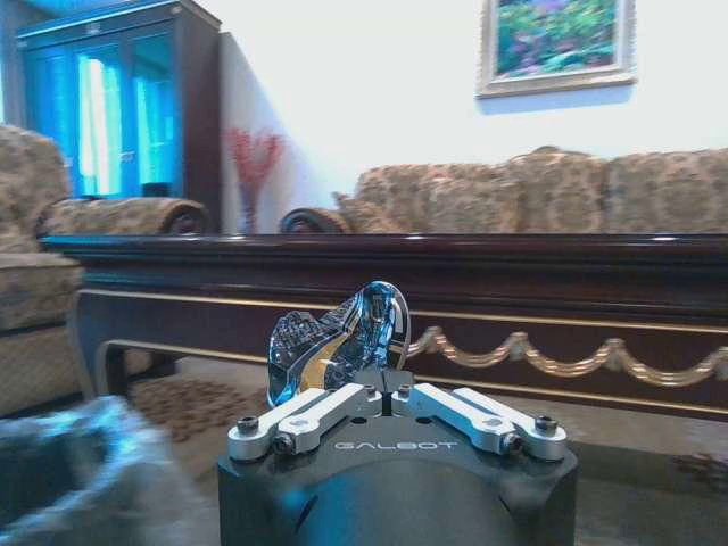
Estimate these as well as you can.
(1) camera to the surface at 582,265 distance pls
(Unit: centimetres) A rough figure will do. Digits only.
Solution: 52
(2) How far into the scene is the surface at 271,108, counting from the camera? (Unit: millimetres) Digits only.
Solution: 3091
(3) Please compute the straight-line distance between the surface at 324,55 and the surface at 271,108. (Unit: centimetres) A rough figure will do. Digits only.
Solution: 51
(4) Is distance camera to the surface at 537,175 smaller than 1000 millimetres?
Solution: nope
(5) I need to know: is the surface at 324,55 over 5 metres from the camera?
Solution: nope
